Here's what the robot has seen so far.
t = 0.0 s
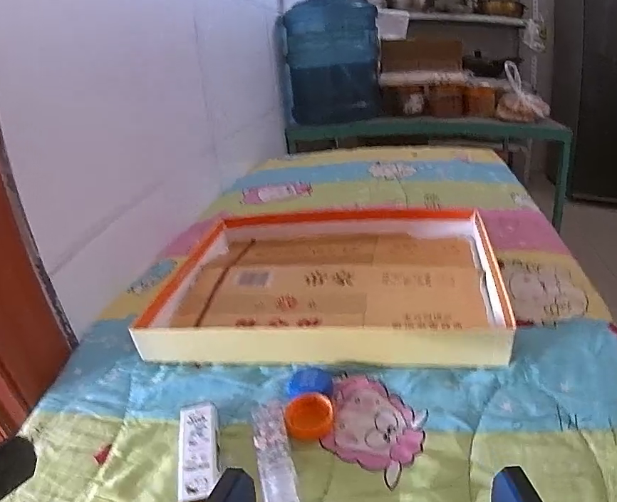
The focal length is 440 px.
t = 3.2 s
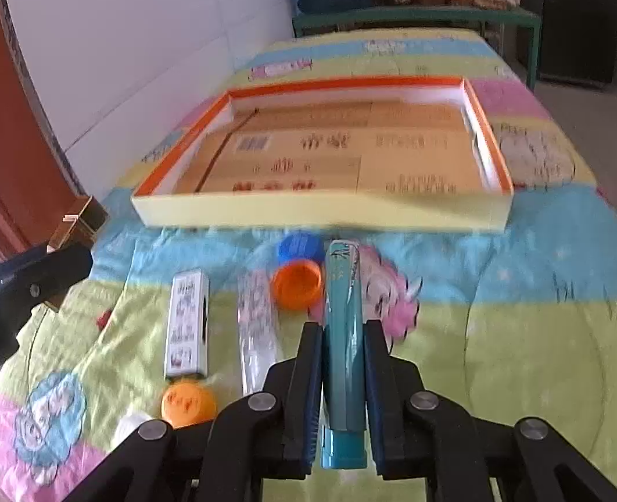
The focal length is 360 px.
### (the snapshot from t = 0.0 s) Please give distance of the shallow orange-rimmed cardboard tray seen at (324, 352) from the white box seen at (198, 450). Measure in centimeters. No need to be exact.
Around 11 cm, point to point.

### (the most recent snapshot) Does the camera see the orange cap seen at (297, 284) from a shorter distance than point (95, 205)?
No.

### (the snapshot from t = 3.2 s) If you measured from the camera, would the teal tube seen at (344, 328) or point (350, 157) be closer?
Should be the teal tube seen at (344, 328).

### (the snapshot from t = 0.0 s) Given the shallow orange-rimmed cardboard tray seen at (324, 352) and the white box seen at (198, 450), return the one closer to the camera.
Pretty sure it's the white box.

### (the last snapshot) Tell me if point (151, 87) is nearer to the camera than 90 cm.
Yes.

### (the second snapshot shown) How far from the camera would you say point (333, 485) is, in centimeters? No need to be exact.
14 cm.

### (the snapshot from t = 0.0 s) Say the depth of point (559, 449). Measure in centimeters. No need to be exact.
21 cm, roughly.

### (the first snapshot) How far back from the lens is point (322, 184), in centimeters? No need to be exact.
Around 72 cm.

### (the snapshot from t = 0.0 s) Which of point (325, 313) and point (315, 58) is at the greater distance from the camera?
The more distant is point (315, 58).

